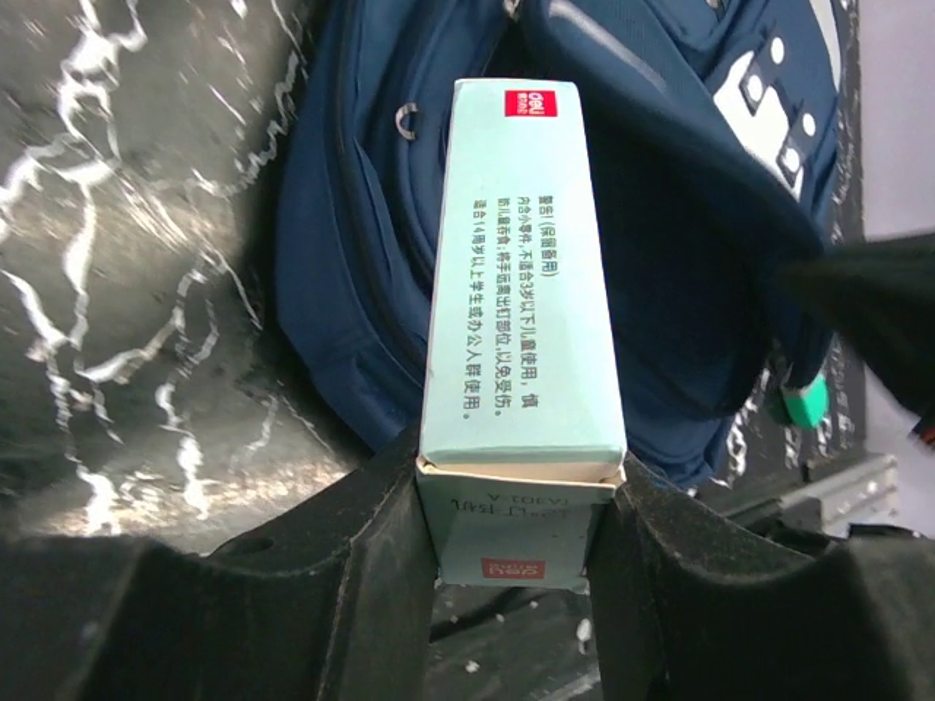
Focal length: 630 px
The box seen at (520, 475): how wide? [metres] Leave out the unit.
0.034
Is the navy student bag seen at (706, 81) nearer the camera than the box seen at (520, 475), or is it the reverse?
box
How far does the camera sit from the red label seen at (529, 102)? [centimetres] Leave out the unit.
15.4
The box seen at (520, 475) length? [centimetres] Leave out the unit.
11.9
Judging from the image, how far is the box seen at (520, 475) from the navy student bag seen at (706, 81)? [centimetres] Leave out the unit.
31.6
